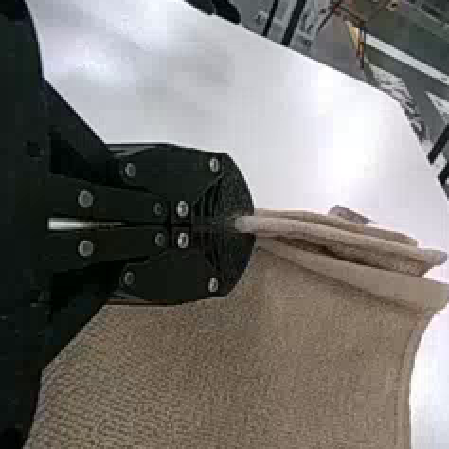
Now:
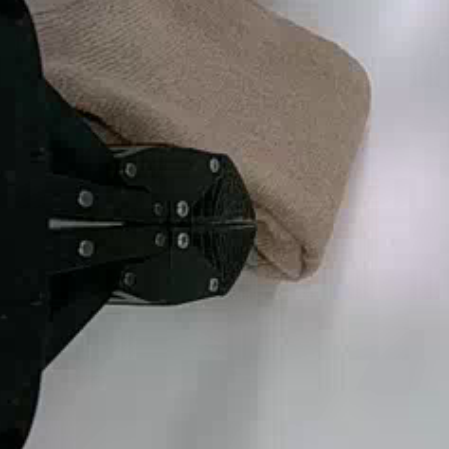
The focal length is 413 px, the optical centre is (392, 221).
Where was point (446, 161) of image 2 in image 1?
[445, 279]
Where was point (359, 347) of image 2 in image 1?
out of view
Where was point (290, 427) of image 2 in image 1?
out of view
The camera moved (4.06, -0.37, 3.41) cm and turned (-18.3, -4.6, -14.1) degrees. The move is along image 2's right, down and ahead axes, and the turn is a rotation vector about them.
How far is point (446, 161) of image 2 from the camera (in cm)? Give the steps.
In image 1: (445, 279)
Lens distortion: small
With the camera's turn undone = (445, 279) rotated by (18.3, 4.6, 14.1) degrees = (480, 163)
Parallax in x = 480 - 446 = 34 px
Pixels from centre = 480 - 392 = 88 px
Depth = (focal length * move right - pixels from centre * move ahead) / parallax = (413 * 4.06 - 88 * 3.41) / 34 = (1676.78 - 300.08) / 34 = 1376.7 / 34 = 40.5 cm
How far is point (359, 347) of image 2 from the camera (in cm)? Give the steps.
In image 1: out of view, so can't triangulate
Depth: about 26.7 cm
